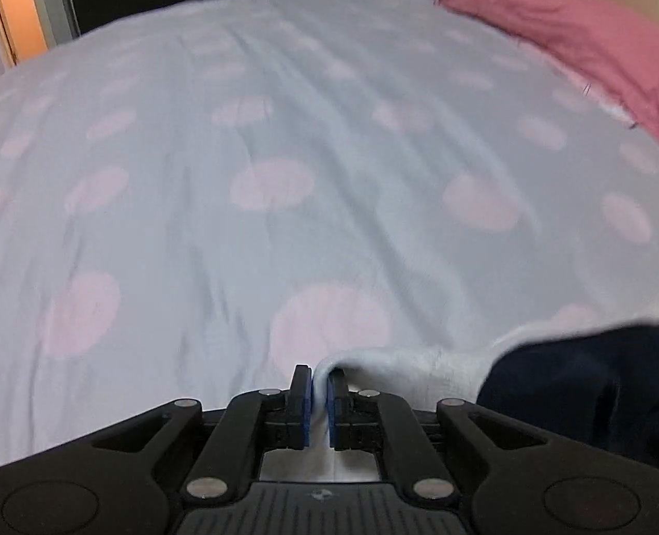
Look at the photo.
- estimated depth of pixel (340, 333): 23 centimetres
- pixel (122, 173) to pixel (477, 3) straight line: 90 centimetres
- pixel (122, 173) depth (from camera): 33 centimetres
